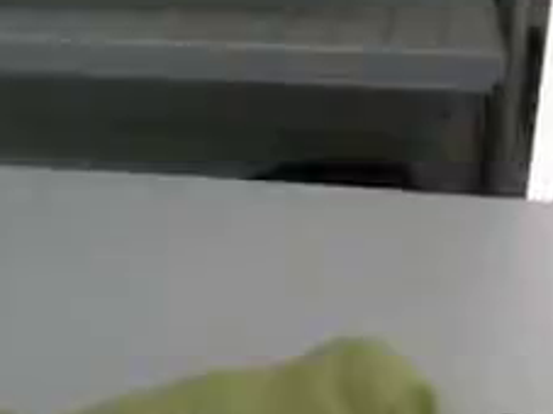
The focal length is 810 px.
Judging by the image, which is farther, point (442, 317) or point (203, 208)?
point (203, 208)

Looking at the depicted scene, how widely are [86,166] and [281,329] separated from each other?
1096 mm

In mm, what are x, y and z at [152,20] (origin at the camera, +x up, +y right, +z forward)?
(209, -138, 946)

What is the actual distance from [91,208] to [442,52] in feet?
1.728

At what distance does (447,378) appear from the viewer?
24.1 centimetres

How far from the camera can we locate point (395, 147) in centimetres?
120.3

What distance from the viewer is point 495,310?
275 millimetres

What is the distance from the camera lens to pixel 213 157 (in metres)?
1.267

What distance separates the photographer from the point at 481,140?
116.7cm

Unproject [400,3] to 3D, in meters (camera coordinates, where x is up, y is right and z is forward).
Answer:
(0.245, 0.153, 0.995)

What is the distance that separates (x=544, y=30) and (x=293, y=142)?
0.588 metres

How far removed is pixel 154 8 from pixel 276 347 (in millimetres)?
797

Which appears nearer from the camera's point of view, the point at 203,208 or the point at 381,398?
the point at 381,398

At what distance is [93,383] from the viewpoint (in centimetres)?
24.7

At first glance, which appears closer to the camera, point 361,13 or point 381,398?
point 381,398

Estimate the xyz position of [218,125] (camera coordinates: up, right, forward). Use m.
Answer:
(0.121, -0.085, 1.244)

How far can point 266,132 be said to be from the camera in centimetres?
123.4

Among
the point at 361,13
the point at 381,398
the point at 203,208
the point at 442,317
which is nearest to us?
the point at 381,398

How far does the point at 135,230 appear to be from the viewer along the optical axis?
341mm

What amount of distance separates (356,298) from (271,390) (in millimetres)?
62

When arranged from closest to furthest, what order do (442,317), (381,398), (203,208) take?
(381,398) < (442,317) < (203,208)

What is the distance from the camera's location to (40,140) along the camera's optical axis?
1.318 metres
